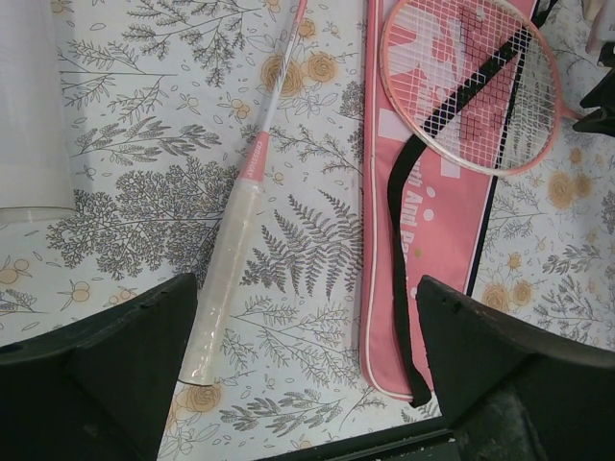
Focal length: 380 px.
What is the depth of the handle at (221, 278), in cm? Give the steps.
Physical size: about 16.0 cm
Endpoints: (194, 383), (248, 179)
Apparent size = sqrt((248 - 194)^2 + (383 - 179)^2) = 211 px
Depth = focal length * physical size / apparent size = 380 * 16.0 / 211 = 28.8 cm
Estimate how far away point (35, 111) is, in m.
0.23
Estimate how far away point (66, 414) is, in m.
0.07
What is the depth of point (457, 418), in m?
0.11
